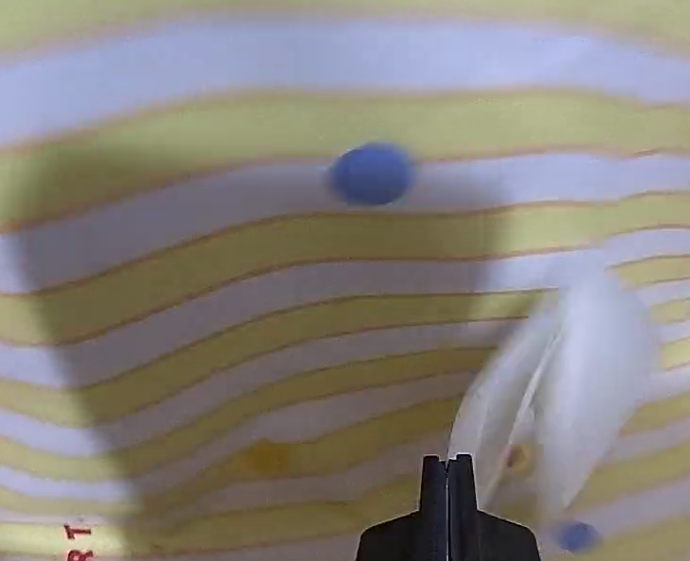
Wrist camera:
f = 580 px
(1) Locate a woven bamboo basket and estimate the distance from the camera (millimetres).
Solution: I'd need a view that shows the woven bamboo basket, and this one doesn't.
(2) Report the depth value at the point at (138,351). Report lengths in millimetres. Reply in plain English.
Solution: Depth: 112 millimetres.
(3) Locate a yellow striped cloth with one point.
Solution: (345,1)
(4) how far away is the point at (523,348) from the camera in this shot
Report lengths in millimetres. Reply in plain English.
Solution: I'd say 140 millimetres.
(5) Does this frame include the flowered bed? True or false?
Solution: False
